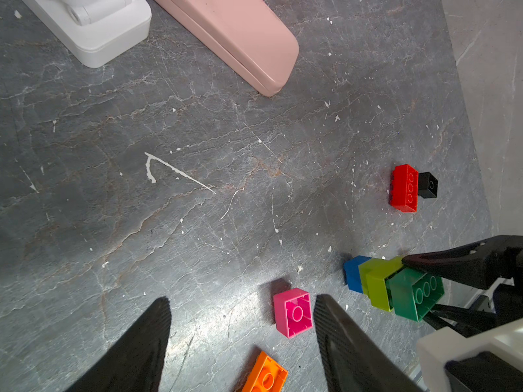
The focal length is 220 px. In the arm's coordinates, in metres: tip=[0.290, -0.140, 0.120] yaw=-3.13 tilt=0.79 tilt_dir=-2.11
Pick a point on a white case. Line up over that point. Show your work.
White case: at (100, 30)
Going straight down, the gripper lands at: (185, 272)
Gap right in the picture ≈ -0.074 m
Gap up in the picture ≈ 0.164 m
Picture right, in the arm's axes = (cos(yaw), sin(yaw)) = (cos(-3.13), sin(-3.13)) = (-1.000, -0.012)
Picture up, in the arm's axes = (-sin(yaw), cos(yaw)) = (0.012, -1.000)
Move = gap right × picture right + gap up × picture up = -0.074 × (-1.000, -0.012) + 0.164 × (0.012, -1.000) = (0.076, -0.163) m
Target = tip + move = (0.290, -0.140) + (0.076, -0.163) = (0.366, -0.303) m
Distance to move = √(0.076² + (-0.163)²) = 0.180 m
Lined up before moving (within 0.02 m)? 0.180 ≥ 0.02, so no
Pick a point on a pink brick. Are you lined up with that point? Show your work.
Pink brick: at (293, 312)
Going straight down, the gripper lands at: (185, 272)
Gap right in the picture ≈ 0.104 m
Gap up in the picture ≈ -0.041 m
Picture right, in the arm's axes = (cos(yaw), sin(yaw)) = (cos(-3.13), sin(-3.13)) = (-1.000, -0.012)
Picture up, in the arm's axes = (-sin(yaw), cos(yaw)) = (0.012, -1.000)
Move = gap right × picture right + gap up × picture up = 0.104 × (-1.000, -0.012) + (-0.041) × (0.012, -1.000) = (-0.104, 0.040) m
Target = tip + move = (0.290, -0.140) + (-0.104, 0.040) = (0.186, -0.100) m
Distance to move = √((-0.104)² + 0.040²) = 0.111 m
Lined up (within 0.02 m)? 0.111 ≥ 0.02, so no
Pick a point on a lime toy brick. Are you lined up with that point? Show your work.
Lime toy brick: at (381, 283)
Going straight down, the gripper lands at: (185, 272)
Gap right in the picture ≈ 0.185 m
Gap up in the picture ≈ -0.017 m
Picture right, in the arm's axes = (cos(yaw), sin(yaw)) = (cos(-3.13), sin(-3.13)) = (-1.000, -0.012)
Picture up, in the arm's axes = (-sin(yaw), cos(yaw)) = (0.012, -1.000)
Move = gap right × picture right + gap up × picture up = 0.185 × (-1.000, -0.012) + (-0.017) × (0.012, -1.000) = (-0.185, 0.015) m
Target = tip + move = (0.290, -0.140) + (-0.185, 0.015) = (0.105, -0.125) m
Distance to move = √((-0.185)² + 0.015²) = 0.186 m
Lined up (within 0.02 m)? 0.186 ≥ 0.02, so no
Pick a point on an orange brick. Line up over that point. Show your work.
Orange brick: at (264, 374)
Going straight down, the gripper lands at: (185, 272)
Gap right in the picture ≈ 0.071 m
Gap up in the picture ≈ -0.087 m
Picture right, in the arm's axes = (cos(yaw), sin(yaw)) = (cos(-3.13), sin(-3.13)) = (-1.000, -0.012)
Picture up, in the arm's axes = (-sin(yaw), cos(yaw)) = (0.012, -1.000)
Move = gap right × picture right + gap up × picture up = 0.071 × (-1.000, -0.012) + (-0.087) × (0.012, -1.000) = (-0.072, 0.086) m
Target = tip + move = (0.290, -0.140) + (-0.072, 0.086) = (0.218, -0.054) m
Distance to move = √((-0.072)² + 0.086²) = 0.112 m
Lined up before moving (within 0.02 m)? 0.112 ≥ 0.02, so no
